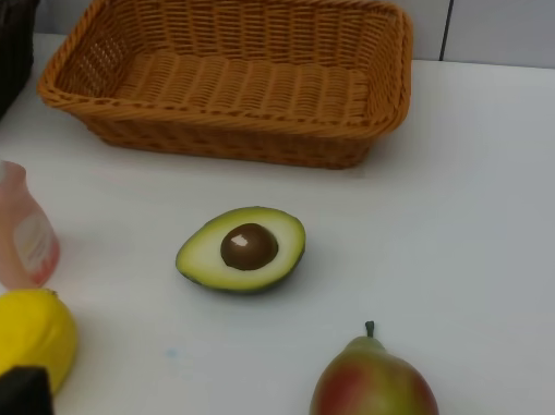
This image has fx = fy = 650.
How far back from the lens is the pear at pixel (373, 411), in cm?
Looks like 34.2 centimeters.

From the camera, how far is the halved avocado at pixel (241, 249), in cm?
Close to 44.9 centimeters.

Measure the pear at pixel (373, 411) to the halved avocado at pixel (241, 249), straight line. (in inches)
I'd say 6.0 inches.

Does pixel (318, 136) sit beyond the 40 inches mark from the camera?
no

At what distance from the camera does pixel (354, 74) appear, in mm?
I'd estimate 641 millimeters.

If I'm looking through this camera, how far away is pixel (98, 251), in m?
The camera is 0.508 meters from pixel (98, 251).

